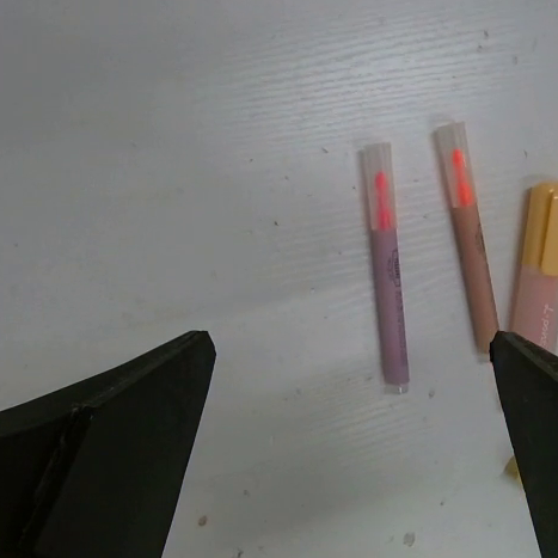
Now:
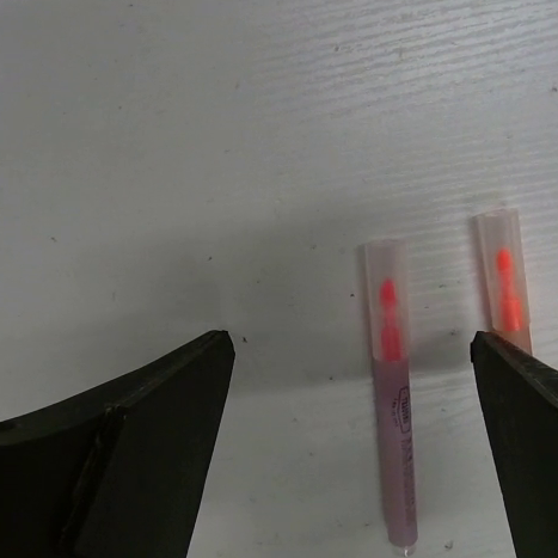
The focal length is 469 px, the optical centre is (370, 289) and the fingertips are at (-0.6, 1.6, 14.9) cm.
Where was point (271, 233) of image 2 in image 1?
[296, 141]
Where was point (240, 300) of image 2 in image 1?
[272, 191]
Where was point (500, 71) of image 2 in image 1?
[445, 33]
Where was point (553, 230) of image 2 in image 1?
[487, 141]
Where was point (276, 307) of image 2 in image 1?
[299, 196]
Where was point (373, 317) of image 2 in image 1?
[370, 201]
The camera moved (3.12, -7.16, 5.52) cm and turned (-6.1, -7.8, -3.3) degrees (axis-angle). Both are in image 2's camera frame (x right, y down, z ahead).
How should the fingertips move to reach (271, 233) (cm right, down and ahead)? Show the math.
Same point in image 1: (296, 141)
Lens distortion: small
Without the rotation = (296, 141) rotated by (6.1, 7.8, 3.3) degrees = (369, 84)
Shift in y = 84 - 233 = -149 px
Pixels from centre = 84 - 289 = -205 px
Depth = (focal length * move down - pixels from centre * move ahead) / shift = (469 * (-7.16) - (-205) * 5.52) / (-149) = (-3358.04 - (-1131.6)) / (-149) = -2226.44 / (-149) = 14.9 cm
Right of the camera = (x - centre x) * depth / focal length = (271 - 370) * 14.9 / 469 = -3.1 cm
Down from the camera = (y - centre y) * depth / focal length = (233 - 289) * 14.9 / 469 = -1.8 cm
From the fingertips = (right, down, depth) - fingertips = (-3.1, -1.8, 14.9) - (-0.6, 1.6, 14.9) = (-2.5, -3.4, 0.0) cm
Would the fingertips close on that exact spot? no
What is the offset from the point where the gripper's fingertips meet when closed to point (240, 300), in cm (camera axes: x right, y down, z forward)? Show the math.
Same point in image 1: (272, 191)
Lens distortion: small
Without the rotation = (272, 191) rotated by (6.1, 7.8, 3.3) degrees = (343, 136)
Shift in y = 136 - 300 = -164 px
Pixels from centre = 136 - 289 = -153 px
Depth = (focal length * move down - pixels from centre * move ahead) / shift = (469 * (-7.16) - (-153) * 5.52) / (-164) = (-3358.04 - (-844.56)) / (-164) = -2513.48 / (-164) = 15.3 cm
Right of the camera = (x - centre x) * depth / focal length = (240 - 370) * 15.3 / 469 = -4.2 cm
Down from the camera = (y - centre y) * depth / focal length = (300 - 289) * 15.3 / 469 = 0.4 cm
From the fingertips = (right, down, depth) - fingertips = (-4.2, 0.4, 15.3) - (-0.6, 1.6, 14.9) = (-3.6, -1.2, 0.4) cm
Would the fingertips close on that exact spot? maybe
